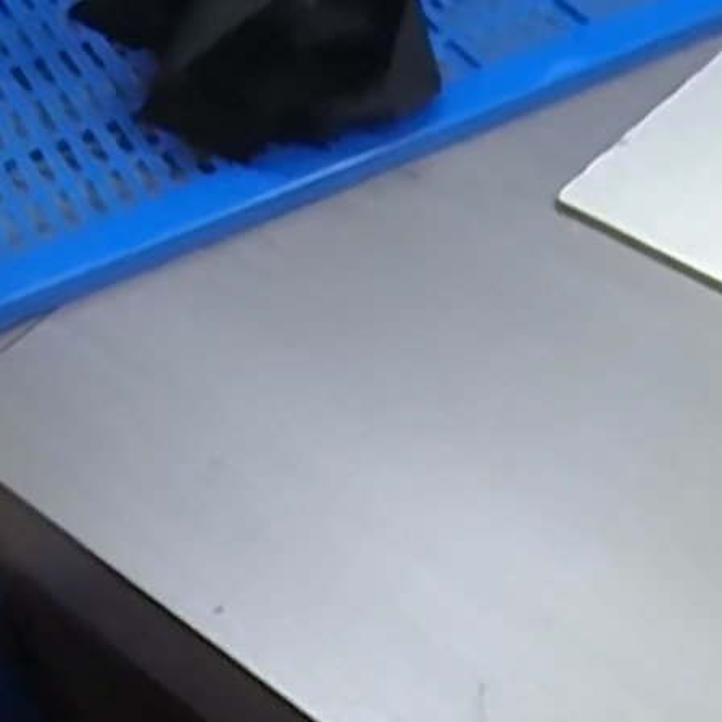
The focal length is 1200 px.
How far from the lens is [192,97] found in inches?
26.19

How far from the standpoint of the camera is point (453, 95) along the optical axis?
0.699 meters

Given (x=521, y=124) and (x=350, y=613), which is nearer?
(x=350, y=613)

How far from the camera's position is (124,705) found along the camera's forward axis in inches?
31.91

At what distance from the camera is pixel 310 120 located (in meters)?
0.699

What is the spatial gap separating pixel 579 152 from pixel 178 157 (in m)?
0.228

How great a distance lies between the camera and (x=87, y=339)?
609 millimetres

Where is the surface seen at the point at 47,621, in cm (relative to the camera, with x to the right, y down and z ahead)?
(-19.1, 15.9, 72.6)

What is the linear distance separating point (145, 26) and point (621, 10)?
0.295 metres

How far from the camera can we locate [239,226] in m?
0.651

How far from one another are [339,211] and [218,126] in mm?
95

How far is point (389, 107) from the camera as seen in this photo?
672 millimetres

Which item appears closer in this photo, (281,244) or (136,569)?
(136,569)

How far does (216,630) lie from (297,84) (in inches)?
12.72

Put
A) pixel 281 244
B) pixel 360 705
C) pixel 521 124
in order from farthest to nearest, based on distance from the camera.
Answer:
pixel 521 124 > pixel 281 244 > pixel 360 705

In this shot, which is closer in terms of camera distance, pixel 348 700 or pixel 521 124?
pixel 348 700

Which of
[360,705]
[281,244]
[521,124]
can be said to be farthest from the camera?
[521,124]

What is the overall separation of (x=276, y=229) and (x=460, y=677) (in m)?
0.266

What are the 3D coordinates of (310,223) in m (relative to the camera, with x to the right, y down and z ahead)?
(-0.027, -0.074, 0.640)

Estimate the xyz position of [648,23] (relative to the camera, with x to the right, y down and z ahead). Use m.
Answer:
(0.178, -0.209, 0.743)

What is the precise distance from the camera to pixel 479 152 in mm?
683

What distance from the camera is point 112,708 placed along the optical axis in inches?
31.79

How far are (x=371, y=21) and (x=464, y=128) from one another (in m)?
0.080
